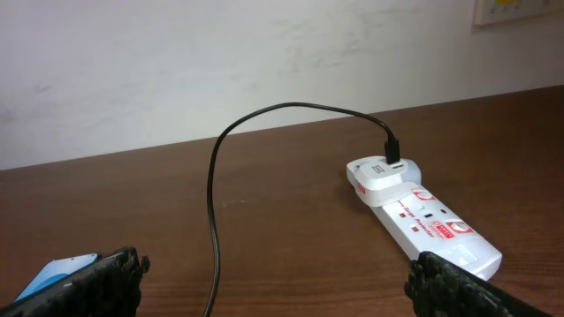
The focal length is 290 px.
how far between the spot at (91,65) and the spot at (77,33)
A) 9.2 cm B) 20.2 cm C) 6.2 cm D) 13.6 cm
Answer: C)
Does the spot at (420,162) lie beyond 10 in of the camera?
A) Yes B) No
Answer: A)
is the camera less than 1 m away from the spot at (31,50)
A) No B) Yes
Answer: B)
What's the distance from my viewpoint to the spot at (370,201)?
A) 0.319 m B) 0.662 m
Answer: A)
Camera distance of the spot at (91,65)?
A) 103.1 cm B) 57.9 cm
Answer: B)
